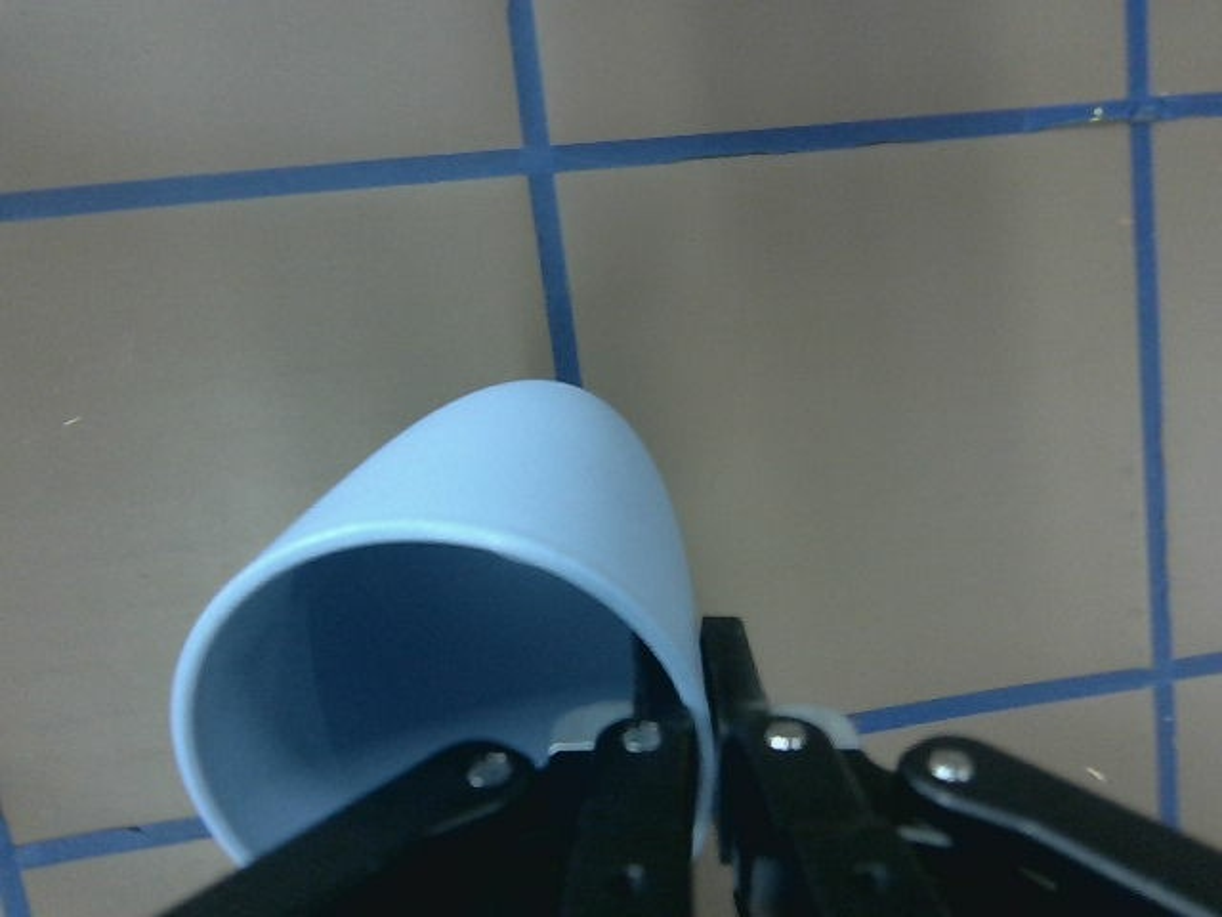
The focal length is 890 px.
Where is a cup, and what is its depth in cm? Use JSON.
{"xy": [464, 593], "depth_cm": 20.3}
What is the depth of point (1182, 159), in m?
0.364
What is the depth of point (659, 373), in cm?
34.8
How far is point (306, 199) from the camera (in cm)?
32.5
